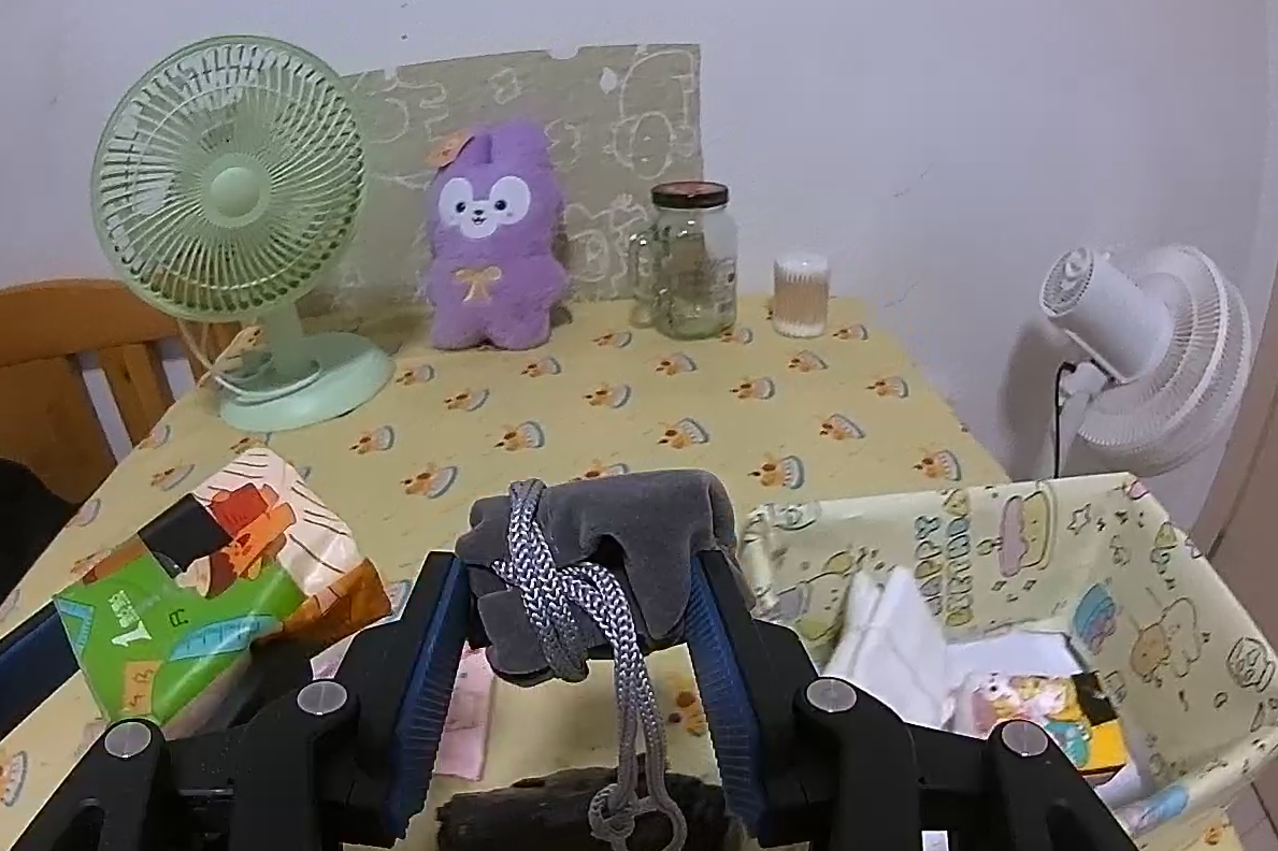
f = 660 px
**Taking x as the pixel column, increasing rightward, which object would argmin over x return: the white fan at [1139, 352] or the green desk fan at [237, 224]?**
the green desk fan

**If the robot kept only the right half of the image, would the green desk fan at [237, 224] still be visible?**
no

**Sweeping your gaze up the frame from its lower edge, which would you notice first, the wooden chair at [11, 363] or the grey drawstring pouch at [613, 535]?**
the grey drawstring pouch

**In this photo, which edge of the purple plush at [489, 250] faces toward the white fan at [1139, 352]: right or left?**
right

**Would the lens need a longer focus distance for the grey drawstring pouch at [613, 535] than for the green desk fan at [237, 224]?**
no

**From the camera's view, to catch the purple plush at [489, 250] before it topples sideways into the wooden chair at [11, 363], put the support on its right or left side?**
left

